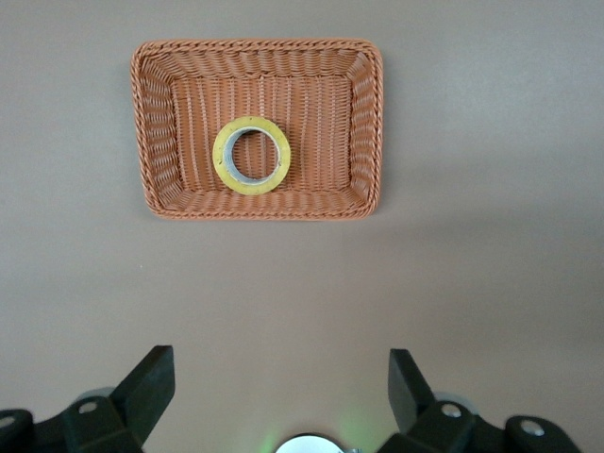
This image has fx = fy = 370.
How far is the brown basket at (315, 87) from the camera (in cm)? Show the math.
True span ≈ 34.5 cm
Opposite edges: (136, 129), (381, 129)
Span in pixels = 381 - 136 = 245 px
Depth = focal length × true span / span in pixels = 370 × 34.5 / 245 = 52.1 cm
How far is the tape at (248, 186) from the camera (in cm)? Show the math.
True span ≈ 11.1 cm
Opposite edges: (251, 116), (251, 194)
Span in pixels = 194 - 116 = 78 px
Depth = focal length × true span / span in pixels = 370 × 11.1 / 78 = 52.7 cm
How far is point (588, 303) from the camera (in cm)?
63.0
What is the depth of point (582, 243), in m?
0.607
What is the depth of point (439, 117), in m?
0.564
